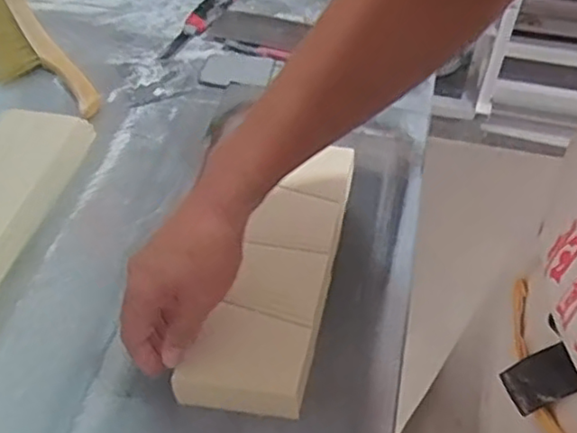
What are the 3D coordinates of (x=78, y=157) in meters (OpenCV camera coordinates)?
(-0.257, -0.071, 0.788)

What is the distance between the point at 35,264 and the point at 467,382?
0.457 meters

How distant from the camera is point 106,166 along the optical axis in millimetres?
794

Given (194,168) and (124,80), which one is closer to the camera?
(194,168)

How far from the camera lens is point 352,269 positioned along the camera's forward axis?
0.662 meters

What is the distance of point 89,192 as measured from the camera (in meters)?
0.762

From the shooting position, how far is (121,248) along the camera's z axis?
2.351ft

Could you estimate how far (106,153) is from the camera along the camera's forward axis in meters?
0.808

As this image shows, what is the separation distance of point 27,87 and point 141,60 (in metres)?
0.167

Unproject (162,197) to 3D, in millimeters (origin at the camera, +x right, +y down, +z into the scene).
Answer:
(-151, -22, 768)

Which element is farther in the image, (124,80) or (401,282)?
(124,80)

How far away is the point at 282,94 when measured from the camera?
1.442 ft

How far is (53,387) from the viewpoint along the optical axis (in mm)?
581

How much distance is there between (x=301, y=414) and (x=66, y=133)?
463 mm

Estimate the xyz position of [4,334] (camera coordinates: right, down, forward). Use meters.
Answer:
(-0.279, 0.116, 0.612)

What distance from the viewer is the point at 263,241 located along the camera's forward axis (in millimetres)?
606

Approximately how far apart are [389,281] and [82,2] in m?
0.739

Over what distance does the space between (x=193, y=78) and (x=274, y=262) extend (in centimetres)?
44.6

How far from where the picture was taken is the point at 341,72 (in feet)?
1.449

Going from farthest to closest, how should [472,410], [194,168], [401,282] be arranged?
[194,168] → [401,282] → [472,410]

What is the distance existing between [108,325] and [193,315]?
202 mm

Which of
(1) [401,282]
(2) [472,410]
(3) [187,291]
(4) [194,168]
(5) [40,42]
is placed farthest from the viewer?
(5) [40,42]

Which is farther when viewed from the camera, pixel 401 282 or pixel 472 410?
pixel 401 282
